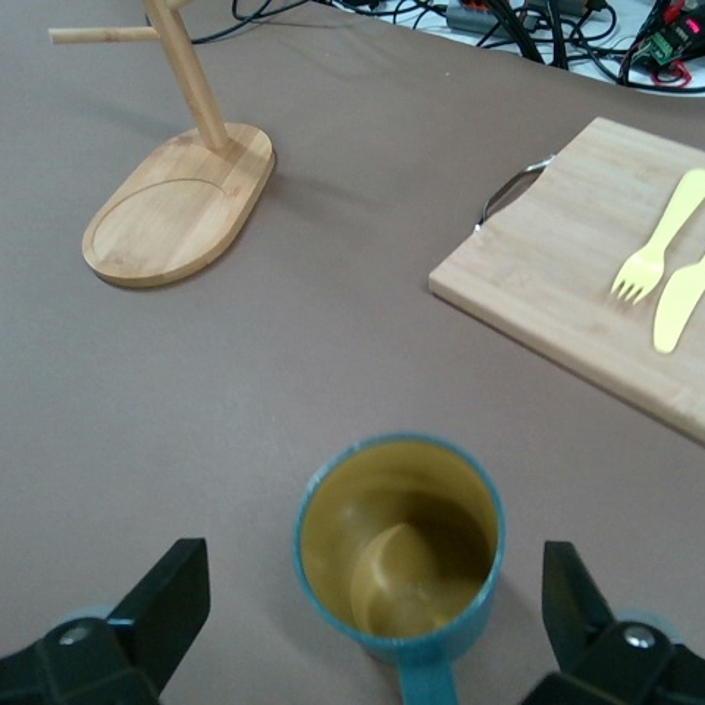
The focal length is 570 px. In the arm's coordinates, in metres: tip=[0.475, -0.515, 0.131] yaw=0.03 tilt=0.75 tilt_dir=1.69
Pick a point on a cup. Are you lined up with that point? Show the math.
Cup: at (400, 545)
Where the gripper would land if it went straight down: (419, 662)
Offset right in the image ≈ -0.008 m
Offset up in the image ≈ 0.055 m
Image right, in the arm's axes = (cos(yaw), sin(yaw)) = (cos(0.03), sin(0.03)) = (1.000, 0.030)
Image up, in the arm's axes = (-sin(yaw), cos(yaw)) = (-0.030, 1.000)
Move = offset right × image right + offset up × image up = -0.008 × (1.000, 0.030) + 0.055 × (-0.030, 1.000) = (-0.010, 0.055) m
New position = tip + move = (0.475, -0.515) + (-0.010, 0.055) = (0.465, -0.460) m
Distance to move = √((-0.010)² + 0.055²) = 0.056 m
Lined up (within 0.02 m)? 0.056 ≥ 0.02, so no
